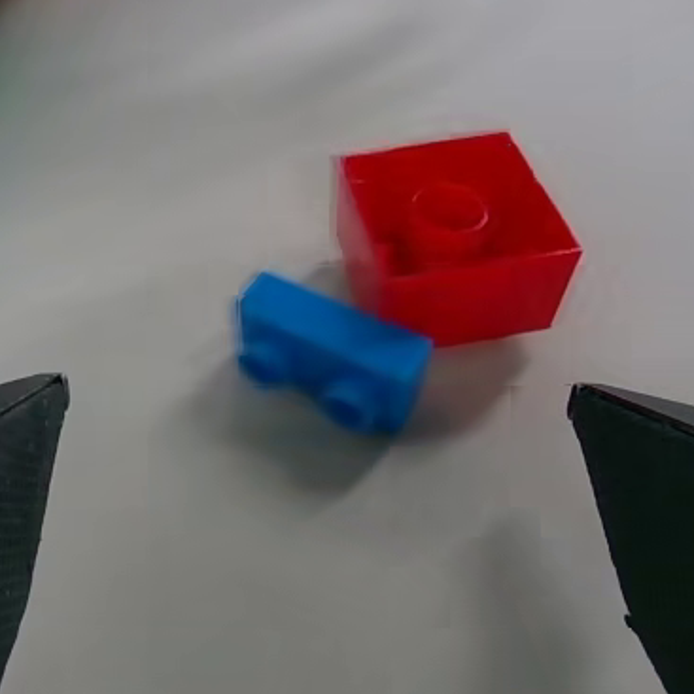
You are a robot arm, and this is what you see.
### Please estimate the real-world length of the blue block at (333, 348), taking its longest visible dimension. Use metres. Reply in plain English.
The true length of the blue block at (333, 348), not its pixel size, is 0.032 metres.

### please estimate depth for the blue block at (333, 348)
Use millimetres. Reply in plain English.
The blue block at (333, 348) sits 119 millimetres from the camera.

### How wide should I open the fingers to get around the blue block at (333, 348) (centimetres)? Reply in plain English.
A gripper closing on the blue block at (333, 348) needs an opening of about 1.7 centimetres.

